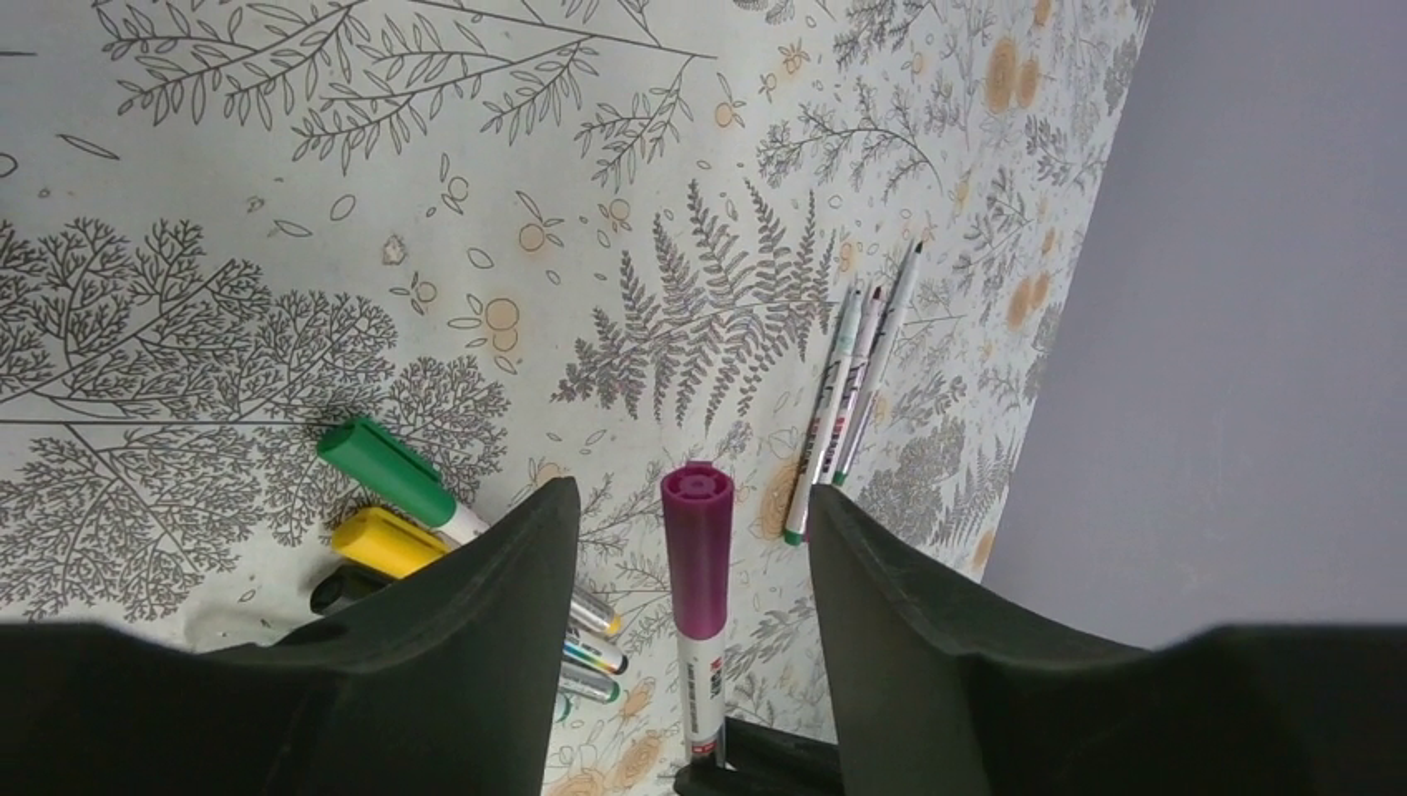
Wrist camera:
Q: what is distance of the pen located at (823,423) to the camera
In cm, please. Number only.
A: 35.2
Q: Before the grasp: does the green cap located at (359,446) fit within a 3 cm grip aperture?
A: yep
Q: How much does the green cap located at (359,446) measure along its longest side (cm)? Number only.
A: 4.0
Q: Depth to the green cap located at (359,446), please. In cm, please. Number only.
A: 17.8
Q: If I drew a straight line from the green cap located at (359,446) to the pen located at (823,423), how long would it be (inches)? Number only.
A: 8.9
